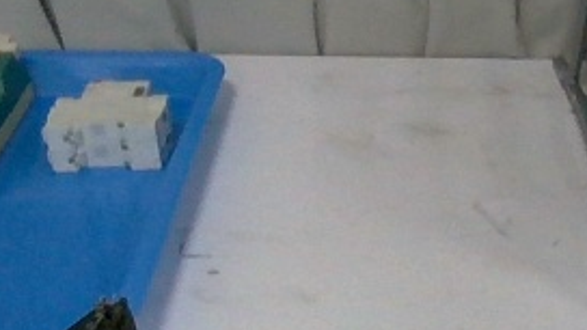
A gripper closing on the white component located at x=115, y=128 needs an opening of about 81 millimetres.
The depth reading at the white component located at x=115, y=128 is 567 millimetres.
